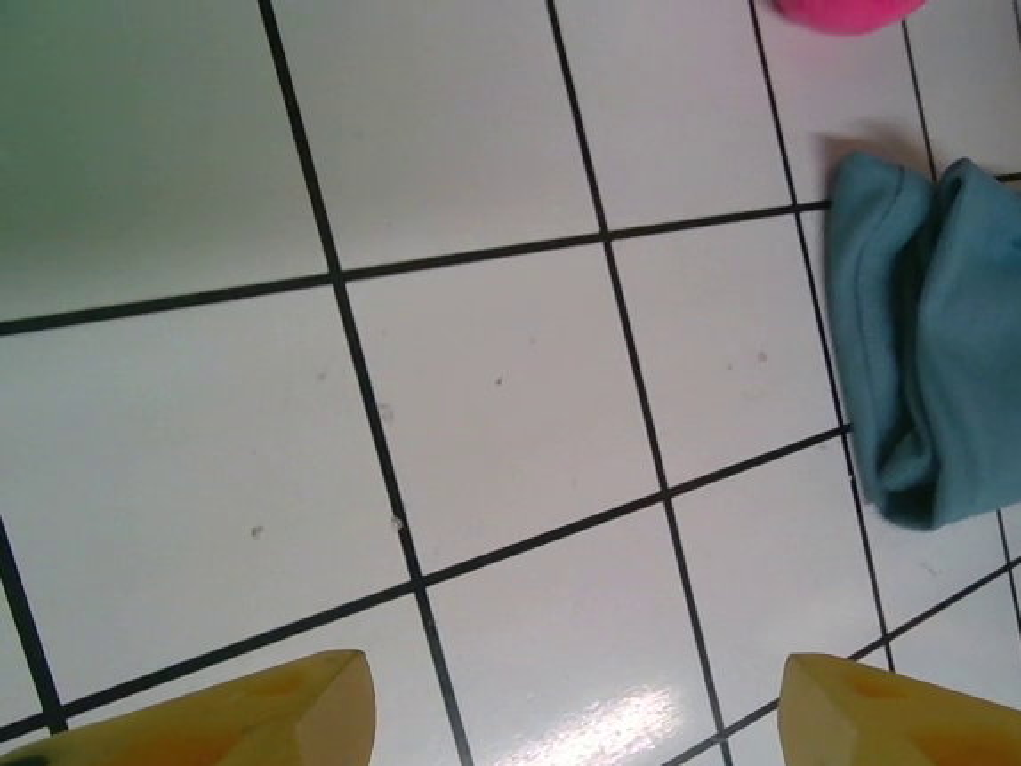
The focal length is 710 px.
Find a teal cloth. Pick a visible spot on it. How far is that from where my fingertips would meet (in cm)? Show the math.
Where the fingertips would meet: at (576, 686), depth ≈ 9.4 cm
Teal cloth: at (989, 400), depth ≈ 31.9 cm
Ahead = object depth - fingertip depth = 31.9 - 9.4 = 22.5 cm
Right of the fingertips ≈ 19.3 cm
Down from the fingertips ≈ -4.8 cm
Total distance = √(ahead² + right² + down²) = √(22.5² + 19.3² + (-4.8)²) = 30.0 cm
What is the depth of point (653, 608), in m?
0.265
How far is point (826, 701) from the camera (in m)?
0.079
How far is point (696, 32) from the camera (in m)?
0.284
